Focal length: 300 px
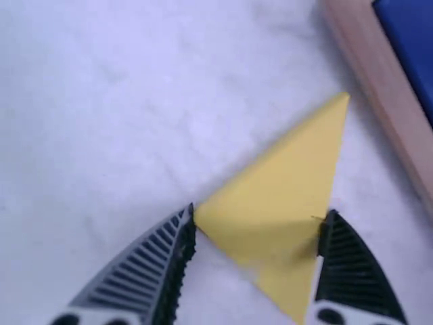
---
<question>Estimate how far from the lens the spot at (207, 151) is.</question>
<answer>11.6 cm</answer>
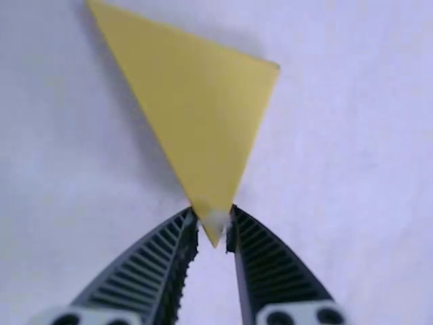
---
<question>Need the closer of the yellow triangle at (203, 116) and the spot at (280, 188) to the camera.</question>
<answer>the yellow triangle at (203, 116)</answer>
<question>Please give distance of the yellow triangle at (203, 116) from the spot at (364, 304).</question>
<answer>12.8 cm</answer>
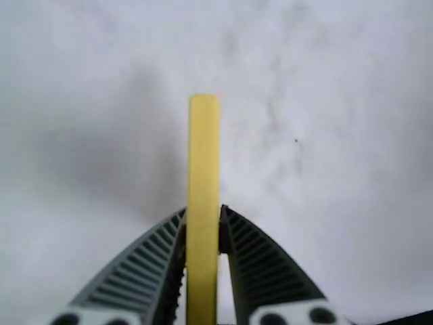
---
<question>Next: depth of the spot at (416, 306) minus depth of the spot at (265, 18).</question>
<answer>9.7 cm</answer>
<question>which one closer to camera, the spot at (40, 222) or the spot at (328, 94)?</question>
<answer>the spot at (328, 94)</answer>
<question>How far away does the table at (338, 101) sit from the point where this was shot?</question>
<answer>12.3 cm</answer>
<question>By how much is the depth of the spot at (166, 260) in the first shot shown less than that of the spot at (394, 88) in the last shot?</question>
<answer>2.5 cm</answer>
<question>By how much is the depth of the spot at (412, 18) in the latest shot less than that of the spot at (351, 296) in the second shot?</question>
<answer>4.6 cm</answer>
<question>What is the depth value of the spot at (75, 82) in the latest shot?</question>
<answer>11.6 cm</answer>
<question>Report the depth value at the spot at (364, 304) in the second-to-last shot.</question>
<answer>15.5 cm</answer>
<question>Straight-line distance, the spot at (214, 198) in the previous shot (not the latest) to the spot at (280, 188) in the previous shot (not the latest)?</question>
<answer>3.3 cm</answer>
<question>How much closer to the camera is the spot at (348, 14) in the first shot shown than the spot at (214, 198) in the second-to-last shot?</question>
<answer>2.4 cm</answer>
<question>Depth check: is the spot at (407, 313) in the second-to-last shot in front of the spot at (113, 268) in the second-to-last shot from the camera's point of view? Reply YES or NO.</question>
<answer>NO</answer>
